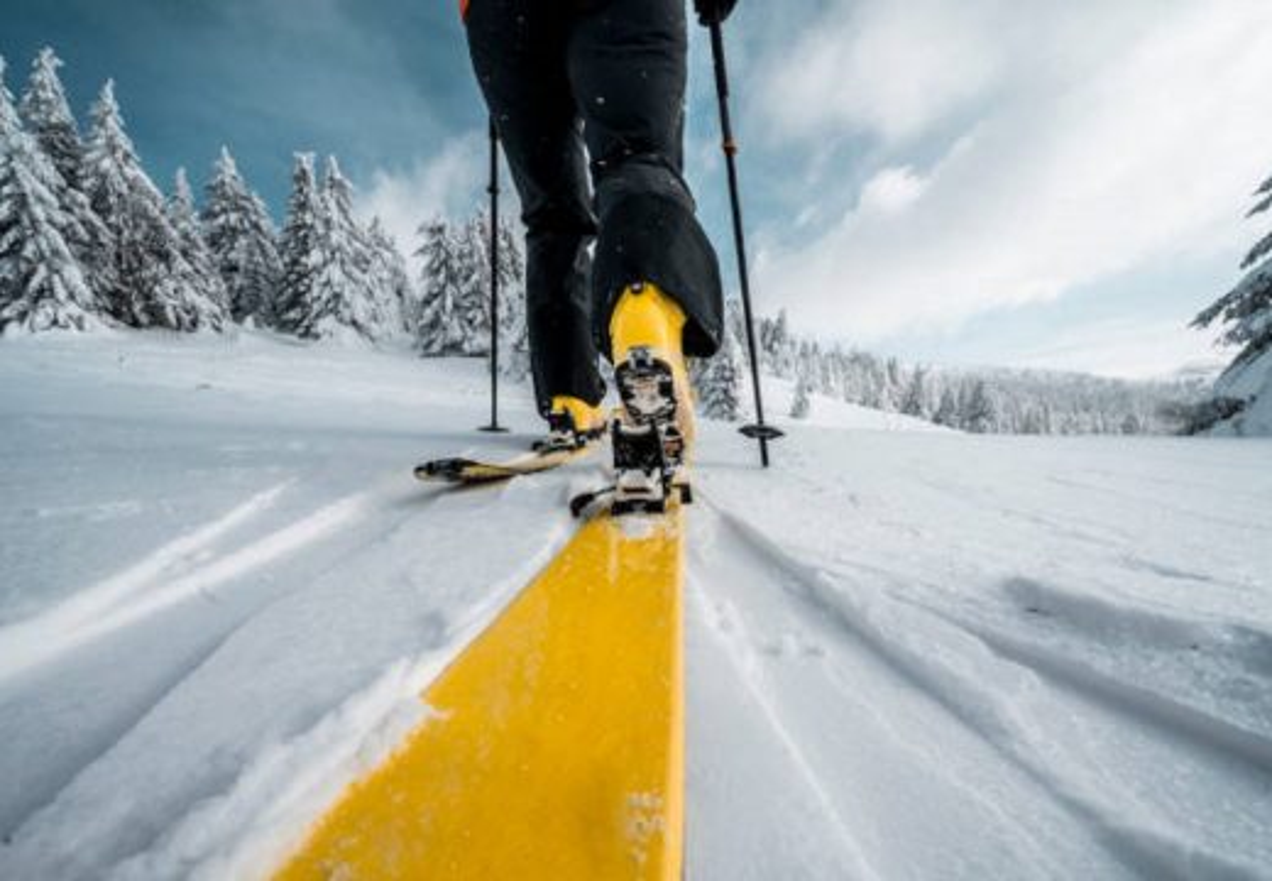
1. I need to know: is the yellow ski at (x=497, y=468) nearer the camera than the yellow ski boot at (x=649, y=400) is? Write 1 for yes and 0 for no.
0
2. I need to know: is the surface at (x=602, y=18) nearer the camera than the surface at (x=539, y=77) is? Write 1 for yes and 0 for no.
1
3. I need to know: is the ski binding heel piece at (x=647, y=387) nearer the camera than the surface at (x=1028, y=723) is? Write 1 for yes and 0 for no.
0
4. depth of the surface at (x=967, y=708)
Approx. 67.1 cm
